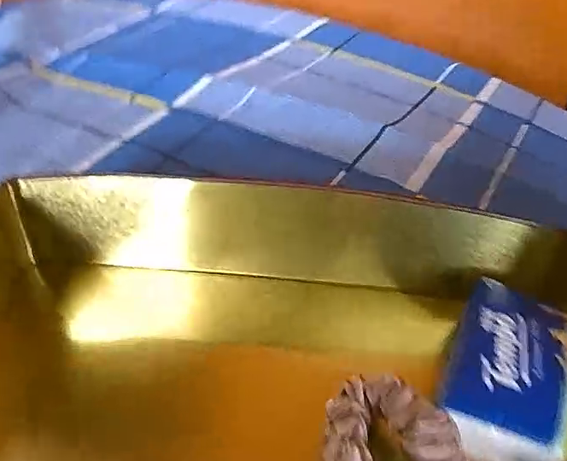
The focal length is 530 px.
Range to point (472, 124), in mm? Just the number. 358
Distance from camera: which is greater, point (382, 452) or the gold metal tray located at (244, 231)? gold metal tray located at (244, 231)
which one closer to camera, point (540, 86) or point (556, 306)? point (556, 306)
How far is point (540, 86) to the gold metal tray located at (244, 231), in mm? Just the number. 353
